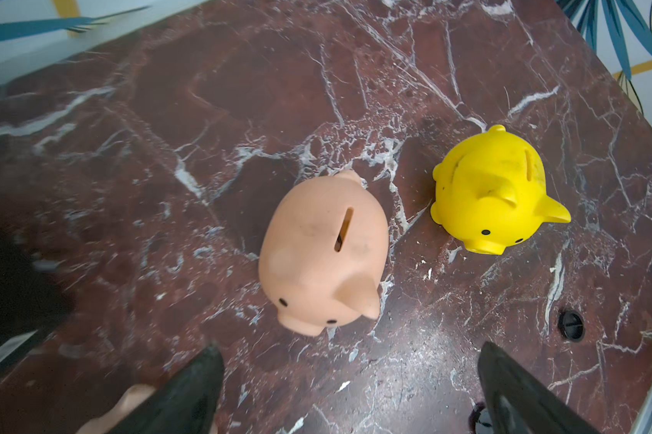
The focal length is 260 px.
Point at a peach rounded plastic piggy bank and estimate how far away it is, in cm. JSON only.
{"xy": [326, 243], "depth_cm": 18.0}
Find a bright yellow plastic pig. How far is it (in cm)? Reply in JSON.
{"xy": [493, 205], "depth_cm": 23.1}
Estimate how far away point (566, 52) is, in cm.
44.0
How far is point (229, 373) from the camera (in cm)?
23.5
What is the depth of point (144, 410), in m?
0.065
